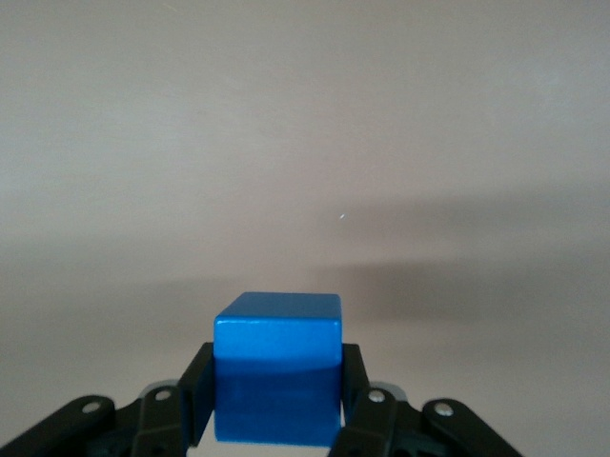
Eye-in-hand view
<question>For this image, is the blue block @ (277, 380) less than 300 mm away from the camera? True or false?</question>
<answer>True.</answer>
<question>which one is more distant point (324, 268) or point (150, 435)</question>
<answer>Point (324, 268).</answer>
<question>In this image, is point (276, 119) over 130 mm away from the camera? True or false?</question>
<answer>True.</answer>
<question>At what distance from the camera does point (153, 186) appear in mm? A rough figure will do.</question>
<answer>311 mm.</answer>
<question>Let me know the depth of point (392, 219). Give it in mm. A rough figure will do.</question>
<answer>301 mm.</answer>
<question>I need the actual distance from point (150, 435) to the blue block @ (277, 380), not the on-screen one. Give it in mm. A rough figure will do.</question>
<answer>54 mm.</answer>
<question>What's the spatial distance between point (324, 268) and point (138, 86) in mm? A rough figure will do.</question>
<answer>213 mm.</answer>
